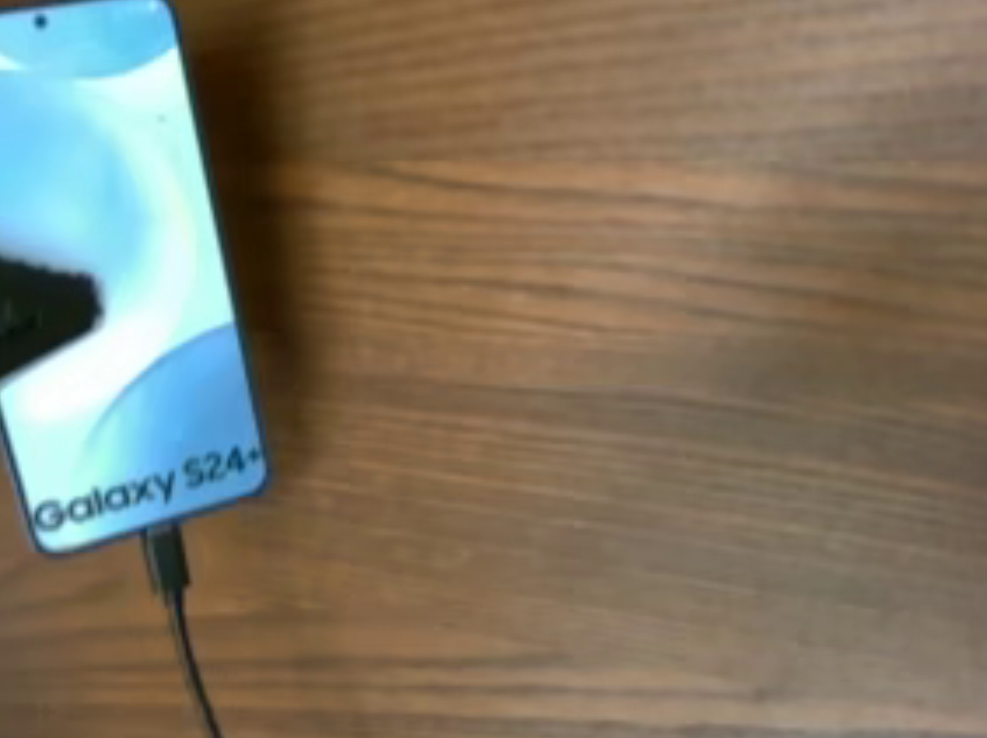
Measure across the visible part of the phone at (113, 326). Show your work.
Actual size ≈ 15.4 cm
Opposite edges: (28, 10), (166, 523)
Size in pixels = √((166 - 28)² + (523 - 10)²) = 531 px
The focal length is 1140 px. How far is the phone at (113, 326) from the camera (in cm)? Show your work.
Depth = focal length · actual size / size in pixels = 1140 · 15.4 / 531 = 33.1 cm
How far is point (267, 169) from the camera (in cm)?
39.5
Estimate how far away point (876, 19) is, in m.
0.315
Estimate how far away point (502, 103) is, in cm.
36.0
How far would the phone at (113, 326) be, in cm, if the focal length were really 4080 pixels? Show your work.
Depth = focal length · actual size / size in pixels = 4080 · 15.4 / 531 = 118.3 cm
